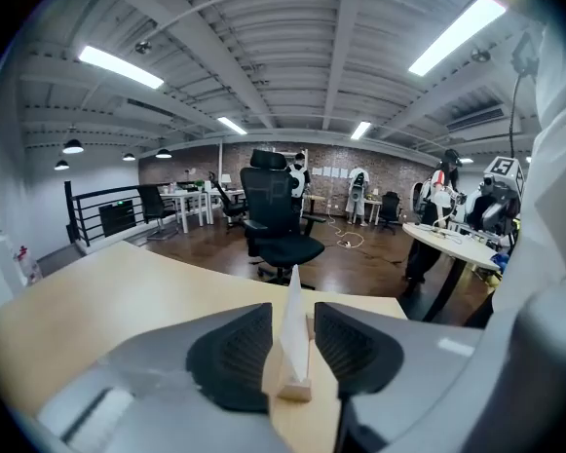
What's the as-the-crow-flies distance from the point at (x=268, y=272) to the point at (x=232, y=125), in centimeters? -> 317.0
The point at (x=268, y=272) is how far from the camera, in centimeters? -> 145.7
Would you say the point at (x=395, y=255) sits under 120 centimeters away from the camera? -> no
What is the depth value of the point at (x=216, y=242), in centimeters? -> 223.1
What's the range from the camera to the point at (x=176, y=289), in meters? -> 0.273
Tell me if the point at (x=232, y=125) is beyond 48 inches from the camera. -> yes
